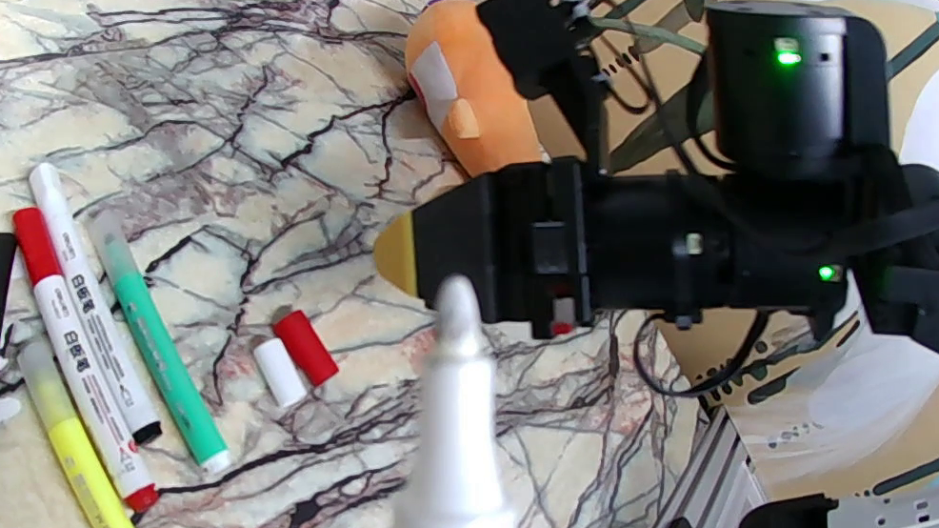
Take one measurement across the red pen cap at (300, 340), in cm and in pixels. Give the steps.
True size ≈ 3.8 cm
Endpoints: (285, 316), (326, 379)
Size in pixels = √((326 − 285)² + (379 − 316)²) = 75 px
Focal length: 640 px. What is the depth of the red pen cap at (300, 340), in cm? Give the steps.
Depth = focal length × true size / size in pixels = 640 × 3.8 / 75 = 32.4 cm
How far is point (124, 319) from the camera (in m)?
0.264
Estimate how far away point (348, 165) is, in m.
0.416
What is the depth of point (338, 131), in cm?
42.5
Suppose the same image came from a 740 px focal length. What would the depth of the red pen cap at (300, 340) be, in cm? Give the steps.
Depth = focal length × true size / size in pixels = 740 × 3.8 / 75 = 37.5 cm
